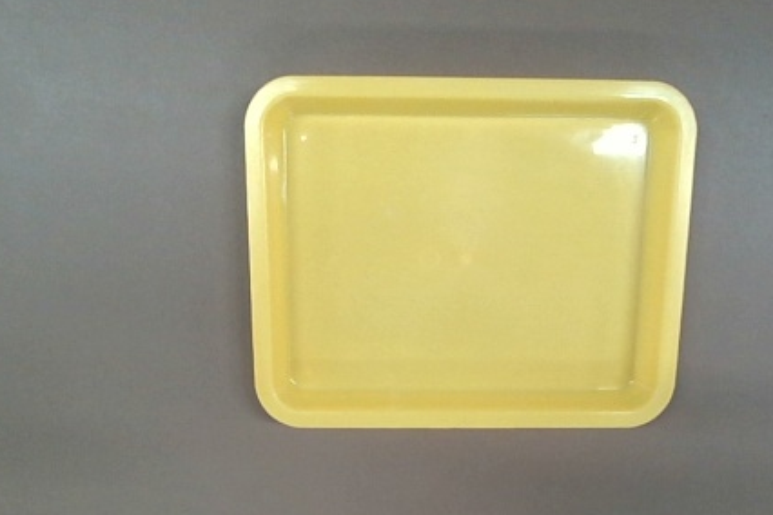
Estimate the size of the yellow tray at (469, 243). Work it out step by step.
Physical span ~ 32.9 cm
Edge pixels: (251, 250), (685, 254)
Apparent span = sqrt((685 - 251)**2 + (254 - 250)**2) = 434 px
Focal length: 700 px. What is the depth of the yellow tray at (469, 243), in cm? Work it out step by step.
Distance from the camera = focal length * physical span / apparent span = 700 * 32.9 / 434 = 53.1 cm
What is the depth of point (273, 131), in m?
0.520
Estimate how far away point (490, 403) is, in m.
0.568
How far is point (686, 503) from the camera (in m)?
0.602
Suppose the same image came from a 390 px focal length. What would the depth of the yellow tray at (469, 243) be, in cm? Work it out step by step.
Distance from the camera = focal length * physical span / apparent span = 390 * 32.9 / 434 = 29.6 cm
